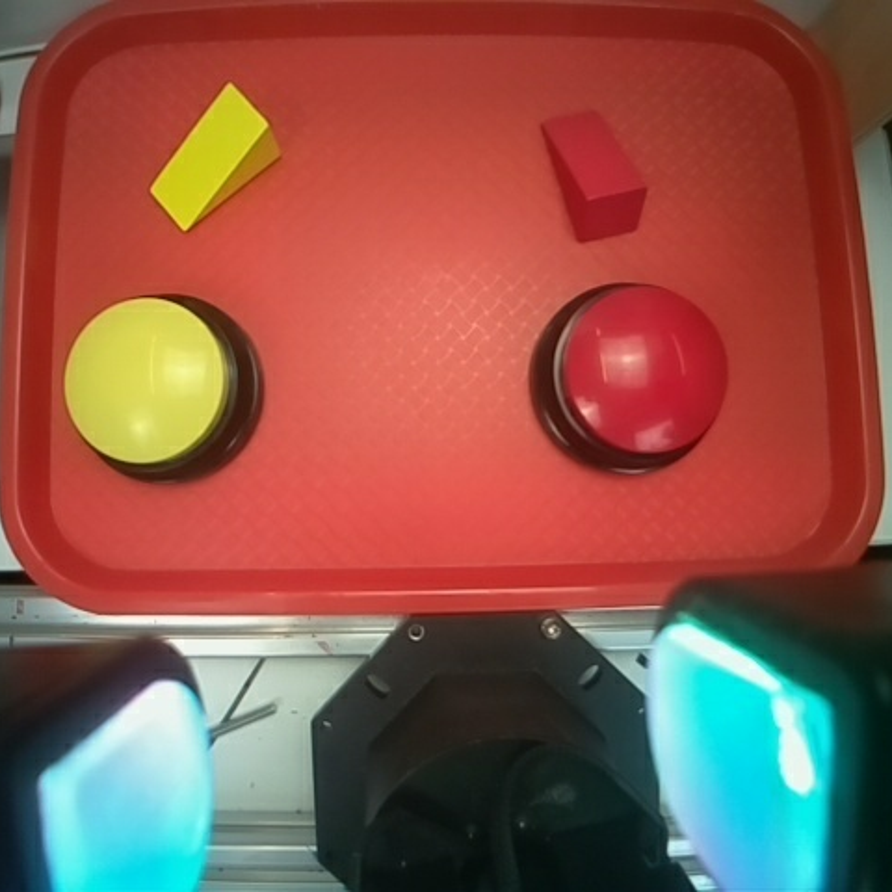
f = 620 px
(1) Would a finger opening of 20 millimeters be wide enough for the yellow wedge at 212,157? Write 1 for yes and 0 for no.
Solution: 0
(2) To reach the yellow wedge at 212,157 in this image, which way should the yellow button at 153,383 go vertically?
Solution: up
(3) Give the horizontal direction the yellow button at 153,383 has to move in to be centred in the image.
Solution: right
(4) Move the yellow wedge at 212,157, not the camera: which way, horizontally, gets it centred in the image?
Solution: right
